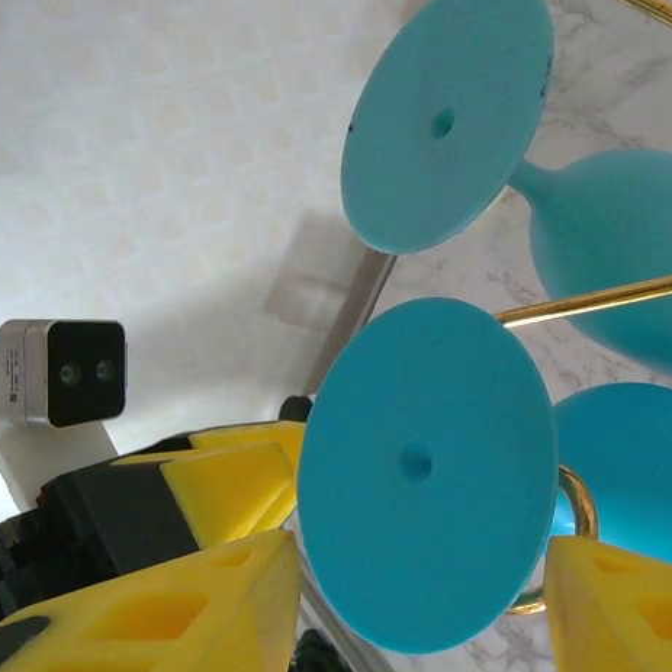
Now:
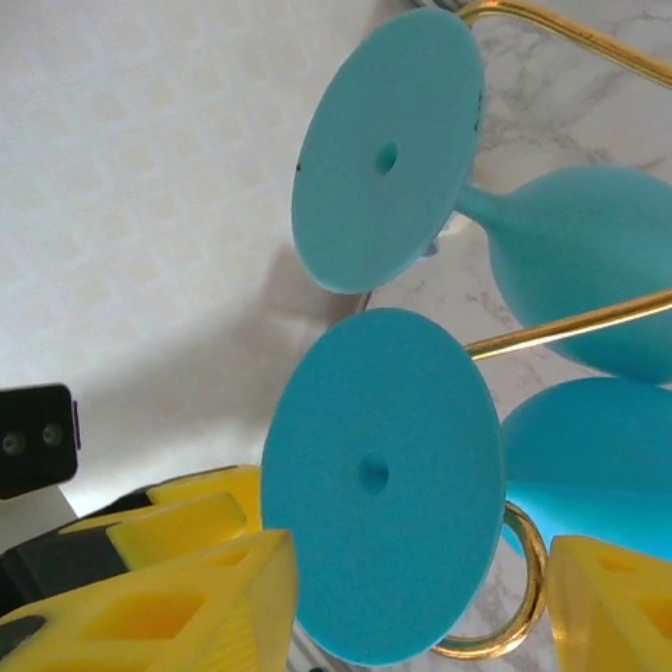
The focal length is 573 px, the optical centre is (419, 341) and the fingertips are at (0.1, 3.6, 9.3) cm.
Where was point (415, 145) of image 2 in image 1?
[476, 110]
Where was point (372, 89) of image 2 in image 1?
[433, 49]
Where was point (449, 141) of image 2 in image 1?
[512, 107]
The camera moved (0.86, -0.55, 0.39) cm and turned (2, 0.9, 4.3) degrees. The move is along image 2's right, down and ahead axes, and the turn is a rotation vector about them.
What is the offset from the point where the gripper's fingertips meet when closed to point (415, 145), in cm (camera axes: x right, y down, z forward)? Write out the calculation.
Match in image 1: (476, 110)
Lens distortion: small
With the camera's turn undone = (476, 110) rotated by (-2, -0.9, -4.3) degrees = (450, 130)
Shift in x = 450 − 415 = 35 px
Pixels from centre = 450 − 419 = 31 px
Depth = (focal length × move right − pixels from centre × move ahead) ÷ shift = (573 × 0.86 − 31 × 0.39) ÷ 35 = (492.78 − 12.09) ÷ 35 = 480.69 ÷ 35 = 13.7 cm
Right of the camera = (x − centre x) × depth ÷ focal length = (415 − 419) × 13.7 ÷ 573 = -0.1 cm
Down from the camera = (y − centre y) × depth ÷ focal length = (145 − 341) × 13.7 ÷ 573 = -4.7 cm
From the fingertips = (right, down, depth) − fingertips = (-0.1, -4.7, 13.7) − (0.1, 3.6, 9.3) = (-0.2, -8.3, 4.4) cm
Between the fingers? no
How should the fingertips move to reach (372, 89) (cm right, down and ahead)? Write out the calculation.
Match in image 1: (433, 49)
Lens distortion: small
With the camera's turn undone = (433, 49) rotated by (-2, -0.9, -4.3) degrees = (403, 74)
Shift in x = 403 − 372 = 31 px
Pixels from centre = 403 − 419 = -16 px
Depth = (focal length × move right − pixels from centre × move ahead) ÷ shift = (573 × 0.86 − (-16) × 0.39) ÷ 31 = (492.78 − (-6.24)) ÷ 31 = 499.02 ÷ 31 = 16.1 cm
Right of the camera = (x − centre x) × depth ÷ focal length = (372 − 419) × 16.1 ÷ 573 = -1.3 cm
Down from the camera = (y − centre y) × depth ÷ focal length = (89 − 341) × 16.1 ÷ 573 = -7.1 cm
From the fingertips = (right, down, depth) − fingertips = (-1.3, -7.1, 16.1) − (0.1, 3.6, 9.3) = (-1.4, -10.7, 6.8) cm
Between the fingers? no
